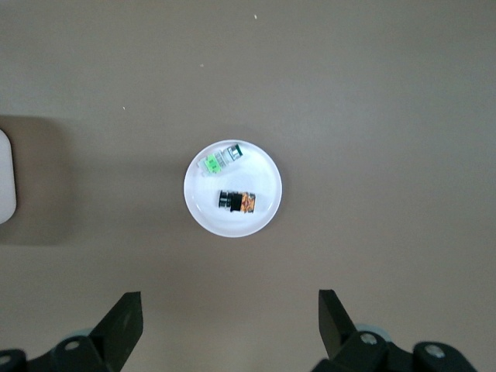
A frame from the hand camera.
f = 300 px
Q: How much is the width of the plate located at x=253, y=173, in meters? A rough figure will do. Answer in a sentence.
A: Side to side, the width of the plate located at x=253, y=173 is about 0.19 m.
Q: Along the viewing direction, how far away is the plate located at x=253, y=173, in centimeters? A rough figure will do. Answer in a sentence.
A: Measured from the camera, the plate located at x=253, y=173 is 58 cm away.
